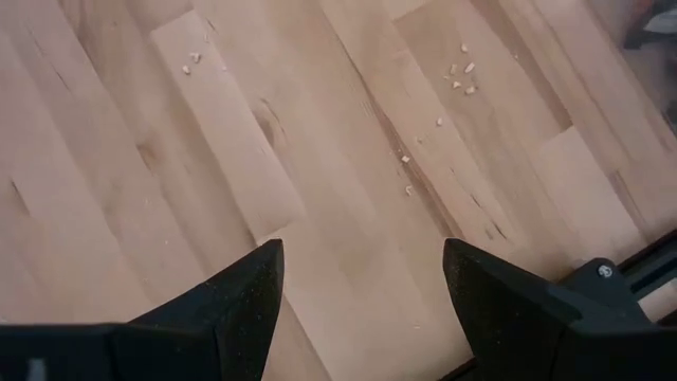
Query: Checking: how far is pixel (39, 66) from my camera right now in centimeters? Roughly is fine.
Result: 27 cm
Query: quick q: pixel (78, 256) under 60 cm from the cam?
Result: Yes
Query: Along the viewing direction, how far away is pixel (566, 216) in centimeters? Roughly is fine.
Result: 28 cm
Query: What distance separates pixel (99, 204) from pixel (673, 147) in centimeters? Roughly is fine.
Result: 47 cm
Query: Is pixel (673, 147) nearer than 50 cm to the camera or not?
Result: Yes
